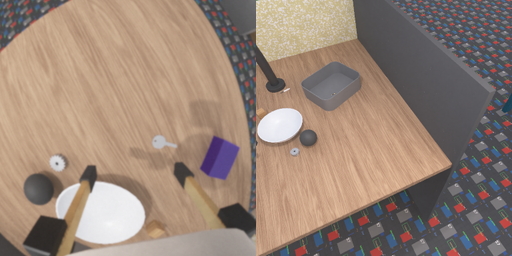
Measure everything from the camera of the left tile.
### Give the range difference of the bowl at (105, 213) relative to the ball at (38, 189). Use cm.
7.5cm

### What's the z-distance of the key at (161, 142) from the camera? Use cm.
25.3cm

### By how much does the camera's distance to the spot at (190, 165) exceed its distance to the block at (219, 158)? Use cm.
3.7cm

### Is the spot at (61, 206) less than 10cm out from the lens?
No

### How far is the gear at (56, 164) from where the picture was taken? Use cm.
23.6cm

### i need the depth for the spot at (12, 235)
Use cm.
27.7cm

